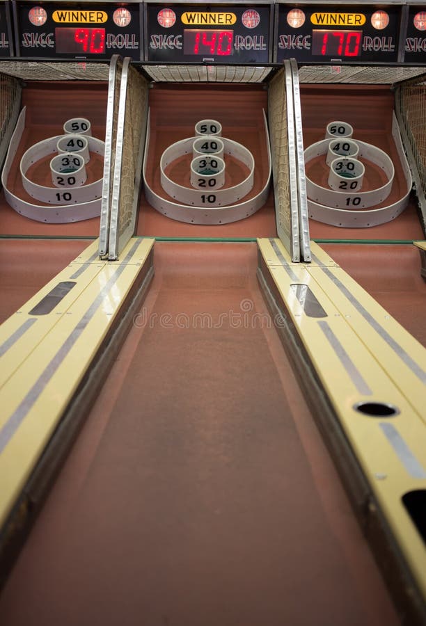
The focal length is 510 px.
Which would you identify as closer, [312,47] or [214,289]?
[214,289]

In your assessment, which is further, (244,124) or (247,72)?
(244,124)

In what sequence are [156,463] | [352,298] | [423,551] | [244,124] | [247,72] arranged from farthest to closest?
[244,124] > [247,72] > [352,298] > [156,463] > [423,551]

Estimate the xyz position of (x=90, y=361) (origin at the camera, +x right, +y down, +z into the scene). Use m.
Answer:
(-0.42, 0.17, 1.75)

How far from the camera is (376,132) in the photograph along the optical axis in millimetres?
4207

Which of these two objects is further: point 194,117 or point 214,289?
point 194,117

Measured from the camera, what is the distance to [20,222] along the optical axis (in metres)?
3.62

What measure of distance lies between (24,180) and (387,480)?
3408mm

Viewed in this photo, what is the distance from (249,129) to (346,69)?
1.07 metres

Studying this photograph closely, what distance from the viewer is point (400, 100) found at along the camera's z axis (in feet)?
13.6

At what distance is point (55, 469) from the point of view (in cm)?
137

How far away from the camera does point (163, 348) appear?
2.23 meters

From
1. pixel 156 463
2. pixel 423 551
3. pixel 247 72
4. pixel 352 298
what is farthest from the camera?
pixel 247 72

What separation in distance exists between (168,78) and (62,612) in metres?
3.78

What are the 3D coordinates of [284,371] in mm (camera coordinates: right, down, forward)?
(284, 235, 2023)

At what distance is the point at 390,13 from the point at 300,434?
3959 mm

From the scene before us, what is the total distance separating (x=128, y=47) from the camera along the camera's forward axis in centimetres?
418

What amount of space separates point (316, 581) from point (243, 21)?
418 cm

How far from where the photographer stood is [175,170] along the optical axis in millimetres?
3914

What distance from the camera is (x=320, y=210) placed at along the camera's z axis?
3.63 meters

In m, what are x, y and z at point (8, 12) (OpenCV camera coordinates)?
(-1.65, -2.42, 4.08)

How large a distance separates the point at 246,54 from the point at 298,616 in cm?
413

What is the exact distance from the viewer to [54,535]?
1200 mm
